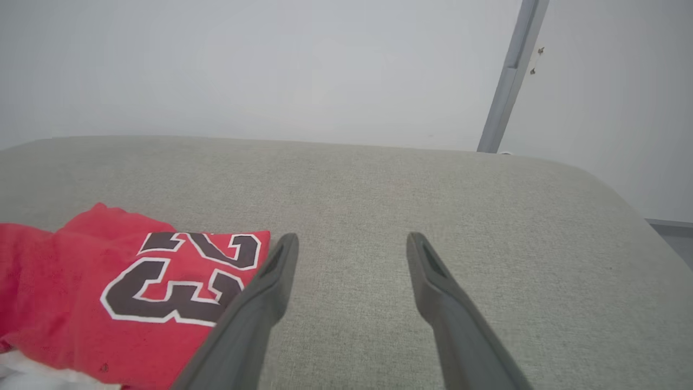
Comparing the spot at pixel 604,248 with the spot at pixel 243,151, the nearer to the camera is the spot at pixel 604,248.
The scene depth at the spot at pixel 378,112 is 56.9 cm.
The actual distance between the spot at pixel 243,151 and the spot at pixel 327,332 is close to 30.1 cm.
